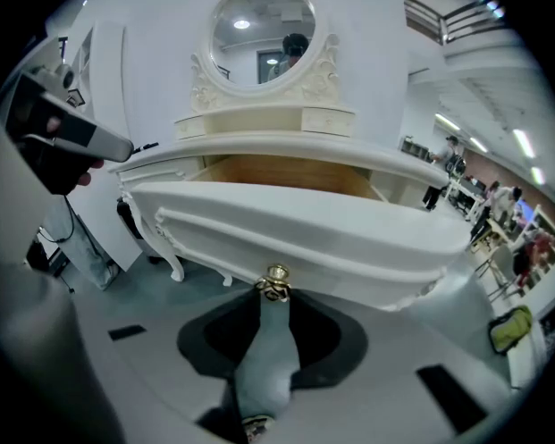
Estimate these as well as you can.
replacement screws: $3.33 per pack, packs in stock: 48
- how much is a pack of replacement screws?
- $3.33
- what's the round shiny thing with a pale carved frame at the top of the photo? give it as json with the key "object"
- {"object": "mirror"}
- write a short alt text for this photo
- wrist camera view of a gripper at a white dresser's open drawer
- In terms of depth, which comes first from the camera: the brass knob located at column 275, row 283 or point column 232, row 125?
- The brass knob located at column 275, row 283.
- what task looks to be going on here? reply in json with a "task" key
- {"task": "opening or closing a drawer"}
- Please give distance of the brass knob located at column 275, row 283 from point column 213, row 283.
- 82.6 cm.
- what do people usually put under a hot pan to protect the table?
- a trivet
